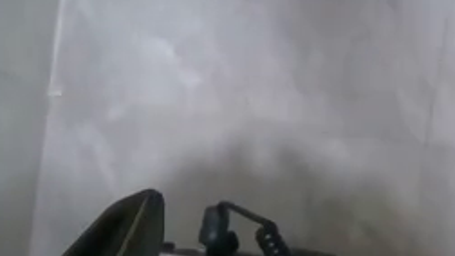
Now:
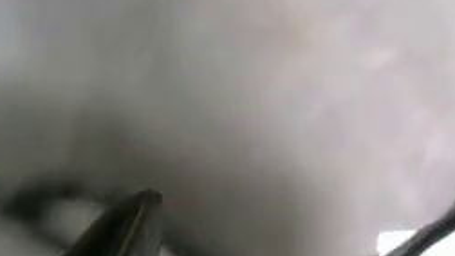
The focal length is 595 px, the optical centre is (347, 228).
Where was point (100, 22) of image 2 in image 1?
out of view
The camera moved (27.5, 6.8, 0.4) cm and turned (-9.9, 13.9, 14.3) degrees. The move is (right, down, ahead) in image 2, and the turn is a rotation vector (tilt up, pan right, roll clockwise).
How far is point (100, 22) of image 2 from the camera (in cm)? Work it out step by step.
Match in image 1: out of view, so can't triangulate
Depth by eye ≈ 70.9 cm
